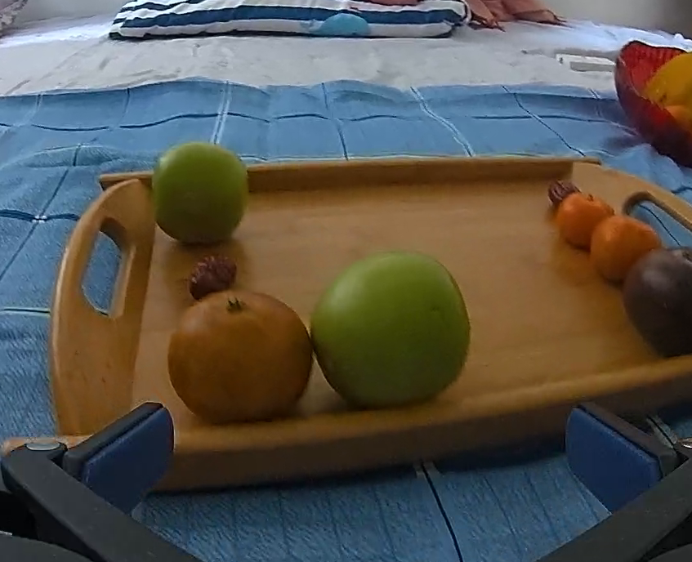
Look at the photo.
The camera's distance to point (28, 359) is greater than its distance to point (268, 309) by 35 millimetres.
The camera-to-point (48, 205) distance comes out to 388 millimetres.
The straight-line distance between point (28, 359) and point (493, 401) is 203 millimetres.
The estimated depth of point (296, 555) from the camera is 184 millimetres.
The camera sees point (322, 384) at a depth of 246 millimetres.
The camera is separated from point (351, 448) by 206 millimetres.
